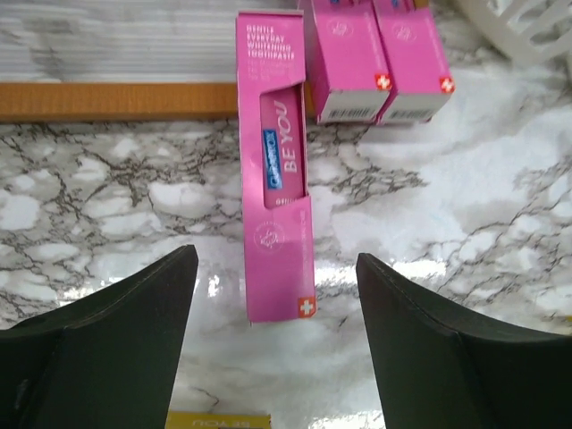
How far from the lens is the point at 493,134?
0.880 ft

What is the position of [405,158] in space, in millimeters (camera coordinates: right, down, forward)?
(83, -43, 249)

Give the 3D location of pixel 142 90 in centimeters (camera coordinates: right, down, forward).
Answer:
(-8.5, -7.4, 20.2)

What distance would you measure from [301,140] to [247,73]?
45 mm

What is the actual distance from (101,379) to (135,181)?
6.10 inches

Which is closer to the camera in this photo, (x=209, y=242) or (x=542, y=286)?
(x=209, y=242)

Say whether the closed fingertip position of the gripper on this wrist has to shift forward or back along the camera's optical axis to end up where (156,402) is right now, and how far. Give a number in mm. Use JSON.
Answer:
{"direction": "back", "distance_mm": 40}

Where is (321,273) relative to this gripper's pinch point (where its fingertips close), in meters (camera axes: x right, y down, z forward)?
(0.027, 0.015, 0.068)

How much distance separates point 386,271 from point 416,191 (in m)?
0.14

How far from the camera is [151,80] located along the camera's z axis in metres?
0.23

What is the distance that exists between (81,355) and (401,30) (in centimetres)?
22.1

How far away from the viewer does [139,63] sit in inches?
9.08

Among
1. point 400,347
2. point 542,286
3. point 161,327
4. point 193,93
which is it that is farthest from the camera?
point 542,286

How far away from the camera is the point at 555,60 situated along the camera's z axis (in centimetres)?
30.0

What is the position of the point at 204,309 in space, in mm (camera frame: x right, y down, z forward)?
(-48, 52, 200)

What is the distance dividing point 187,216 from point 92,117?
0.08m

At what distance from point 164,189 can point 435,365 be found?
18.5 centimetres

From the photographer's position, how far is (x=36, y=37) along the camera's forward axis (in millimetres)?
223

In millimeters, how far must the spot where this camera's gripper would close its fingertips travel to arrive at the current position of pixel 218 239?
72

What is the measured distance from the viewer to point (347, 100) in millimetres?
194

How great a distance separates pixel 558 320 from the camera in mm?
237

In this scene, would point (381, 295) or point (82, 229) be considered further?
point (82, 229)

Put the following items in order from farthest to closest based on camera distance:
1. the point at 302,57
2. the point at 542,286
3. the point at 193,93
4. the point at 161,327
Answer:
the point at 542,286 → the point at 193,93 → the point at 302,57 → the point at 161,327

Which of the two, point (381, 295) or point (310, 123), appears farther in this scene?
point (310, 123)

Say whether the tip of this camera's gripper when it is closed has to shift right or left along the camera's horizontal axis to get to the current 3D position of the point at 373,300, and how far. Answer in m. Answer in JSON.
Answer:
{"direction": "right", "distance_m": 0.036}

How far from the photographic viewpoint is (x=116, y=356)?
0.09 m

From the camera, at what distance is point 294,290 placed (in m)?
0.17
